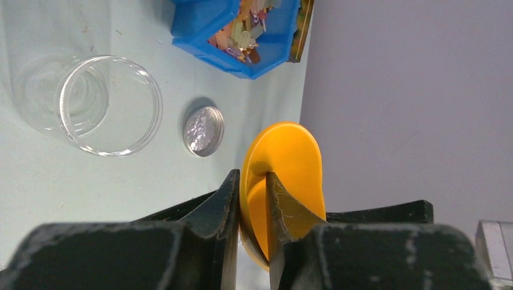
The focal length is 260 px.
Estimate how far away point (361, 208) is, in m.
0.804
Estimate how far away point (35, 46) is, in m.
0.236
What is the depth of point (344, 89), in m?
0.784
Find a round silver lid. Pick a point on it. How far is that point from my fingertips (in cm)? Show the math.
Where the fingertips would meet: at (254, 176), depth ≈ 14.9 cm
Round silver lid: at (204, 130), depth ≈ 44.2 cm
Forward = object depth - fingertip depth = 44.2 - 14.9 = 29.3 cm
Right of the fingertips ≈ -8.9 cm
Down from the fingertips ≈ -4.3 cm
Distance = √(forward² + right² + down²) = √(29.3² + (-8.9)² + (-4.3)²) = 30.9 cm
